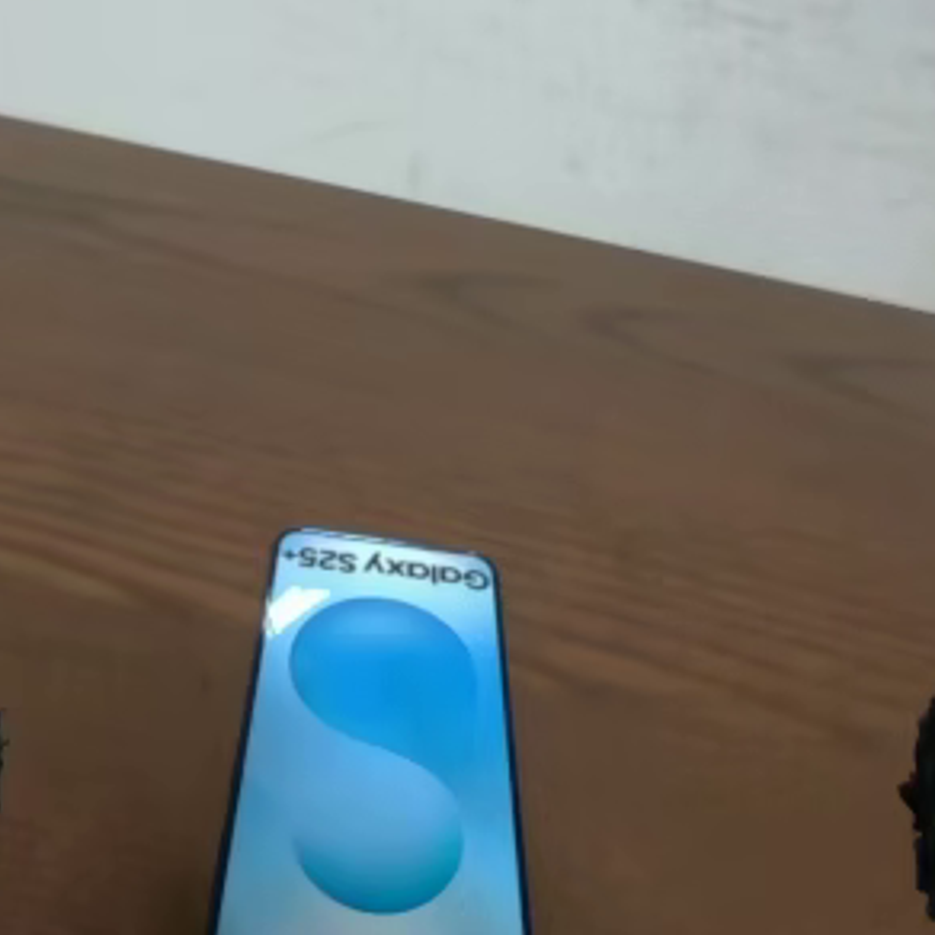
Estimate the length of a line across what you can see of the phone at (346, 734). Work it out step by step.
True size ≈ 7.4 cm
Edges: (244, 734), (510, 734)
Size in the image = 510 - 244 = 266 px
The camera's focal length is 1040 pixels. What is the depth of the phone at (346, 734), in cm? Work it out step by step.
Distance from the camera = focal length × true size / size in the image = 1040 × 7.4 / 266 = 28.9 cm
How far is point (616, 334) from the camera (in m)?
0.529
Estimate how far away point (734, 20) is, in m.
0.555
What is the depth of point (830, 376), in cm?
53.6
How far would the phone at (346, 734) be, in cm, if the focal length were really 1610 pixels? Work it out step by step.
Distance from the camera = focal length × true size / size in the image = 1610 × 7.4 / 266 = 44.8 cm
